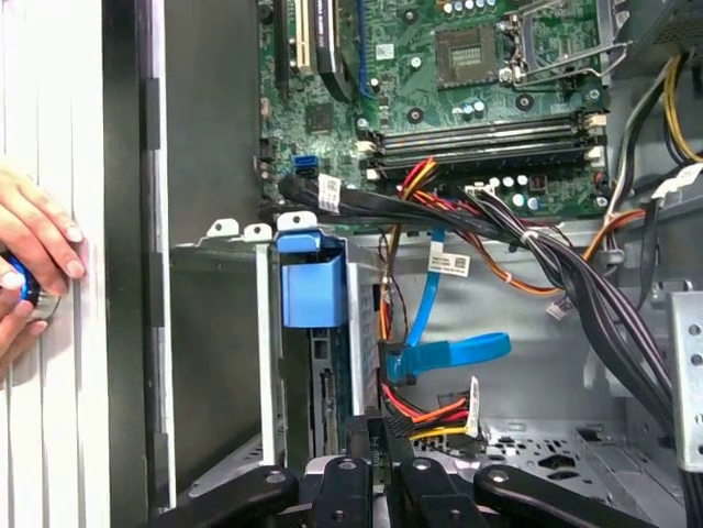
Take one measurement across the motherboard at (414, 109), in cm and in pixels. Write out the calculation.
Real span: about 24.3 cm
Endpoints: (260, 109), (605, 109)
Span in pixels = 605 - 260 = 345 px
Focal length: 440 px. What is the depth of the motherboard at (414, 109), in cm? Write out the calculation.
Depth = focal length * real span / span in pixels = 440 * 24.3 / 345 = 31.0 cm
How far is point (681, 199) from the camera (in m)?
0.197
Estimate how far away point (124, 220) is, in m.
0.182
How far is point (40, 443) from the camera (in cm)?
39.9
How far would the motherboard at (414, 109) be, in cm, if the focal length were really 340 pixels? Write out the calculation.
Depth = focal length * real span / span in pixels = 340 * 24.3 / 345 = 23.9 cm
